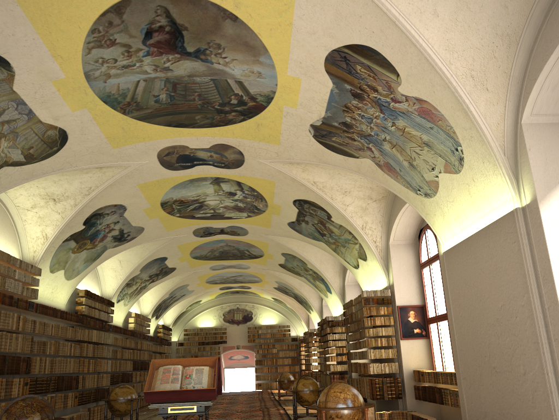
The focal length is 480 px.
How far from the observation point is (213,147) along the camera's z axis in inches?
516

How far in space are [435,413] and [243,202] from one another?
30.0 feet

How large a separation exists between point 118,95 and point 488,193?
7586 millimetres

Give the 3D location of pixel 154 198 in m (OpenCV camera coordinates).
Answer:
(-4.17, -0.71, 16.11)

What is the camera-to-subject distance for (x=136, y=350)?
25865 mm

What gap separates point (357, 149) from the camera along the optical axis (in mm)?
11053

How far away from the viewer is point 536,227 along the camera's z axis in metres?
7.29

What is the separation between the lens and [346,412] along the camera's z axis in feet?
28.9

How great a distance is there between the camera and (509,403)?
26.4ft

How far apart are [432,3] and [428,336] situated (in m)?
10.1

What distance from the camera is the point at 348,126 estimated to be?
10.4 m

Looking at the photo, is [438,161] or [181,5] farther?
[438,161]

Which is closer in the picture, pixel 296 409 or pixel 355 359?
pixel 296 409

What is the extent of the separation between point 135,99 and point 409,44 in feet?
19.7

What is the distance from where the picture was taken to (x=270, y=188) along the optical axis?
15613 millimetres

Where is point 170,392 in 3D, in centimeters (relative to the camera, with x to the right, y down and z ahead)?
(-191, 303, 849)

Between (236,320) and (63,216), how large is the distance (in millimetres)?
26593

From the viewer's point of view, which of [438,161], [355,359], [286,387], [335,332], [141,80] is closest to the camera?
[438,161]

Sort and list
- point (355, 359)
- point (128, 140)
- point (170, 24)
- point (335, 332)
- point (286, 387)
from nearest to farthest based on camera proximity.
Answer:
1. point (170, 24)
2. point (128, 140)
3. point (355, 359)
4. point (335, 332)
5. point (286, 387)

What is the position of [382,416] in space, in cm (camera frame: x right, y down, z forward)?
(285, 543, 1335)

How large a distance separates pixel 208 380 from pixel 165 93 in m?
5.99

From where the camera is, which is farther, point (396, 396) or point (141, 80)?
point (396, 396)

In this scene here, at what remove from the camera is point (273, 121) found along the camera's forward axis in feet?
37.3
